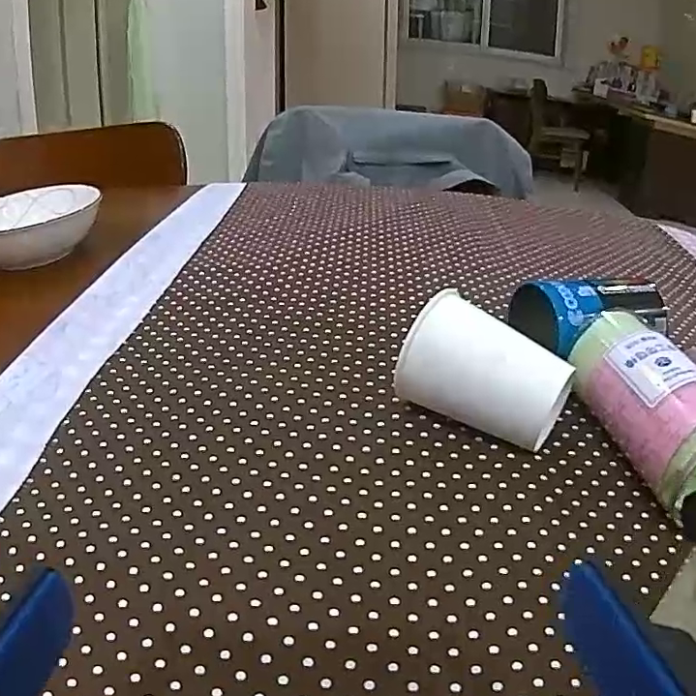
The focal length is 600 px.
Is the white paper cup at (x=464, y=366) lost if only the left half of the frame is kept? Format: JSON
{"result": "yes"}
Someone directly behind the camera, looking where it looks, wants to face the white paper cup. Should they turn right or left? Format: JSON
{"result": "right"}
